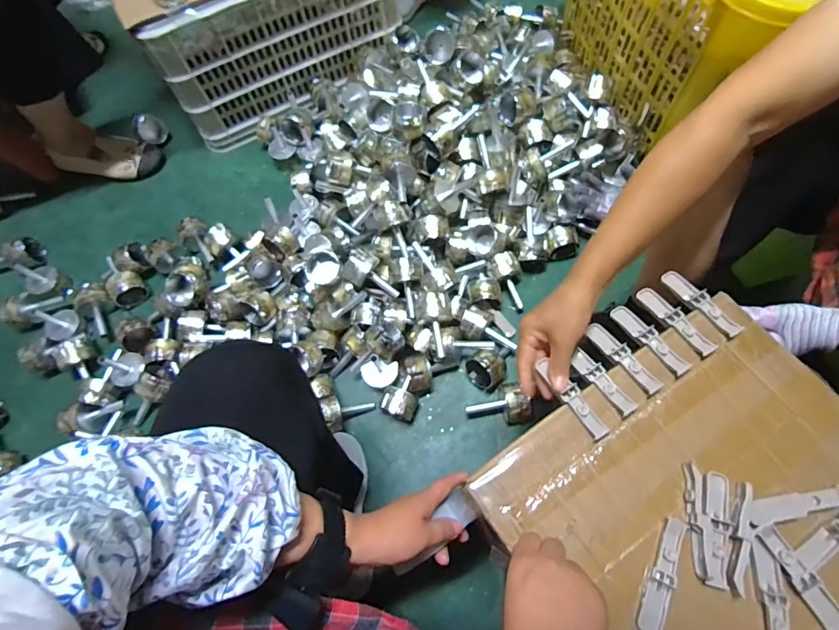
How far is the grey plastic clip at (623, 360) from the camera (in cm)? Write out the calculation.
Edge pixels: (588, 325), (659, 390)
Real span ≈ 10.7 cm
Apparent span = √((659 − 588)² + (390 − 325)²) = 96 px
Focal length ≈ 440 px
Depth = focal length × real span / apparent span = 440 × 10.7 / 96 = 49.0 cm
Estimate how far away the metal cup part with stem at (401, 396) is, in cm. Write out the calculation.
Edge pixels: (407, 374), (407, 423)
Real span ≈ 8.5 cm
Apparent span = 423 − 374 = 49 px
Depth = focal length × real span / apparent span = 440 × 8.5 / 49 = 76.3 cm
